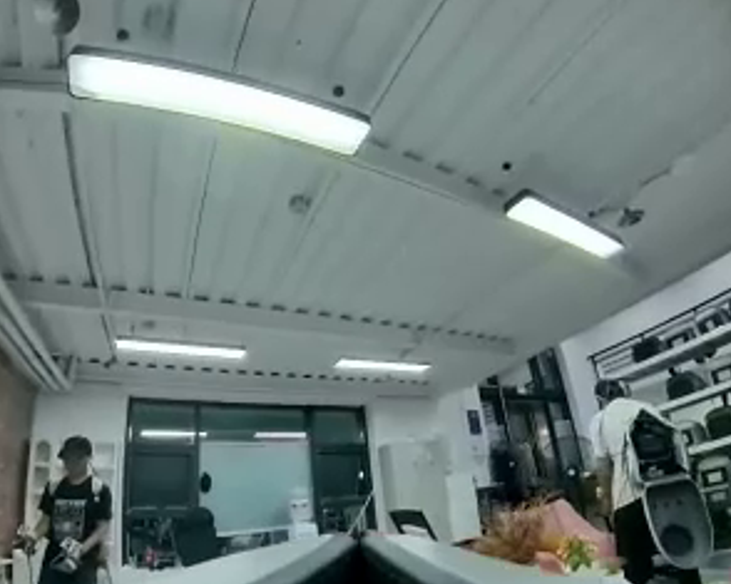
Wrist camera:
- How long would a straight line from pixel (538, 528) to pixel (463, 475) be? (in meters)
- 4.99 meters
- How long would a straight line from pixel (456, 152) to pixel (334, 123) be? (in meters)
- 0.96 meters
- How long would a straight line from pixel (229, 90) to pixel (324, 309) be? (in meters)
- 2.47 meters
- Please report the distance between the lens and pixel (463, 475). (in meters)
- 5.15 meters
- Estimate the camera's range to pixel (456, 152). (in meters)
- 2.21 meters
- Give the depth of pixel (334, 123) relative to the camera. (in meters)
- 1.53 meters
